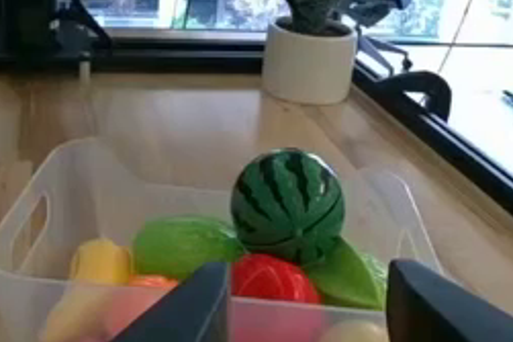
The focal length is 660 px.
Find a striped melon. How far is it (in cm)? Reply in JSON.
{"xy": [287, 201], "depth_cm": 34.1}
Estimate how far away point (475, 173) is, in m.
0.596
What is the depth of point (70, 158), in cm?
37.4
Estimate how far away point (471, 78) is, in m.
4.071
